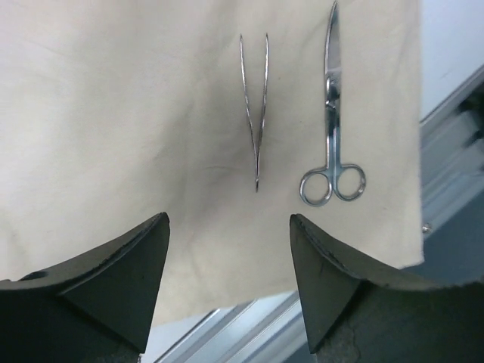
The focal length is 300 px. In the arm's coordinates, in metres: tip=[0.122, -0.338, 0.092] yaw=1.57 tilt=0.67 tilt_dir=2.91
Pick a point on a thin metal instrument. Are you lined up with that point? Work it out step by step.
Thin metal instrument: pixel (255, 143)
Where the gripper would land if lowered vertically: (218, 188)
Gap right in the picture ≈ 0.026 m
Gap up in the picture ≈ 0.031 m
Picture right, in the arm's axes = (cos(yaw), sin(yaw)) = (cos(1.57), sin(1.57)) = (0.001, 1.000)
Picture up, in the arm's axes = (-sin(yaw), cos(yaw)) = (-1.000, 0.001)
Move = gap right * picture right + gap up * picture up = 0.026 * (0.001, 1.000) + 0.031 * (-1.000, 0.001) = (-0.031, 0.026) m
Target = tip + move = (0.122, -0.338) + (-0.031, 0.026) = (0.091, -0.312) m
Distance to move = sqrt((-0.031)^2 + 0.026^2) = 0.040 m
Lined up (within 0.02 m)? 0.040 >= 0.02, so no
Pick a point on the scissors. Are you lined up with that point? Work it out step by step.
Scissors: pixel (331, 172)
Where the gripper would land if lowered vertically: (218, 188)
Gap right in the picture ≈ 0.084 m
Gap up in the picture ≈ 0.010 m
Picture right, in the arm's axes = (cos(yaw), sin(yaw)) = (cos(1.57), sin(1.57)) = (0.001, 1.000)
Picture up, in the arm's axes = (-sin(yaw), cos(yaw)) = (-1.000, 0.001)
Move = gap right * picture right + gap up * picture up = 0.084 * (0.001, 1.000) + 0.010 * (-1.000, 0.001) = (-0.010, 0.084) m
Target = tip + move = (0.122, -0.338) + (-0.010, 0.084) = (0.112, -0.254) m
Distance to move = sqrt((-0.010)^2 + 0.084^2) = 0.085 m
Lined up (within 0.02 m)? 0.085 >= 0.02, so no
